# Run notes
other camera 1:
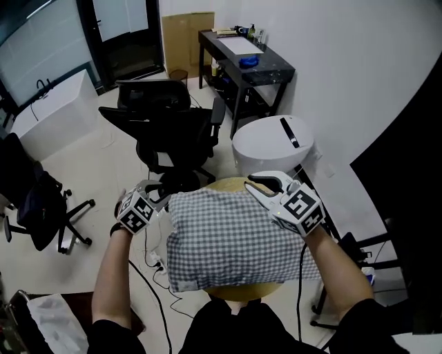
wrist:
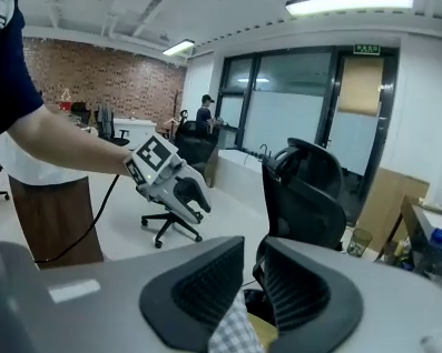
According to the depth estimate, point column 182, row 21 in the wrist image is 2.38 meters from the camera.
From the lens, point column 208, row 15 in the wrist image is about 2.14 meters away.
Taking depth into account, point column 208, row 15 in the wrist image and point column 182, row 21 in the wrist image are 0.57 meters apart.
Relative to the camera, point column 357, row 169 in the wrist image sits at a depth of 1.88 meters.
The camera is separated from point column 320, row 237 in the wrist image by 0.43 meters.
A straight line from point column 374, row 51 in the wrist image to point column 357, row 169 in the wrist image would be 1.63 meters long.
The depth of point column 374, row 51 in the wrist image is 1.16 meters.
